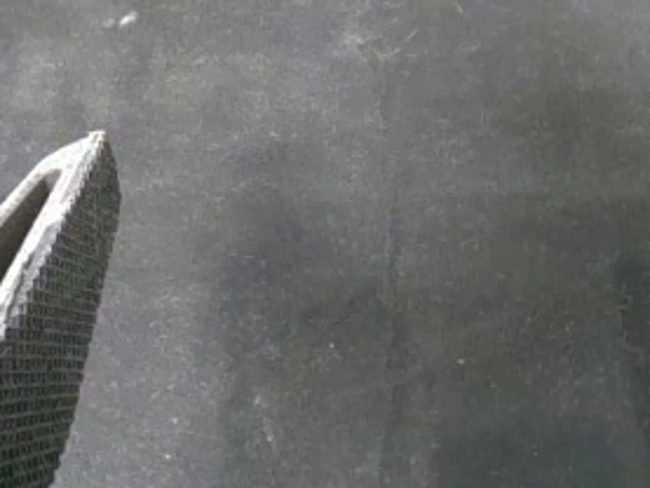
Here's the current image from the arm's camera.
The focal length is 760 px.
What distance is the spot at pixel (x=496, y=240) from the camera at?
It's roughly 19.6cm from the lens.
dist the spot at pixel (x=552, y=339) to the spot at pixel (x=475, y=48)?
Around 8.5cm, point to point.
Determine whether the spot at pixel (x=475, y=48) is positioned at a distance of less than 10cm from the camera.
no
